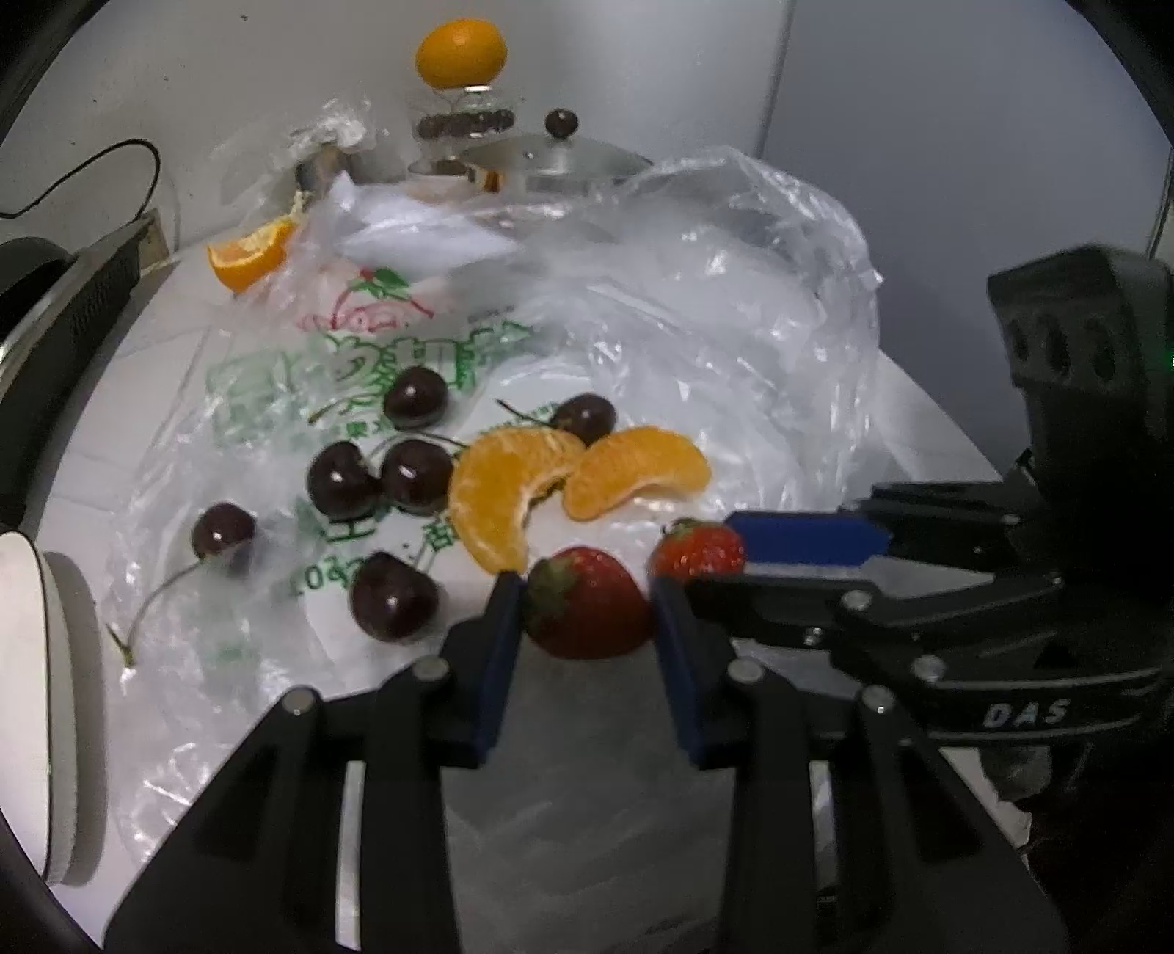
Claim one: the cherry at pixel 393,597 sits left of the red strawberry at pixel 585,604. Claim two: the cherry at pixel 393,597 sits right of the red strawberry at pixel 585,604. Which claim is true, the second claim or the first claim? the first claim
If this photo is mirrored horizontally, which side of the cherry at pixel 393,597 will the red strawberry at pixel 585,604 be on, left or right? left
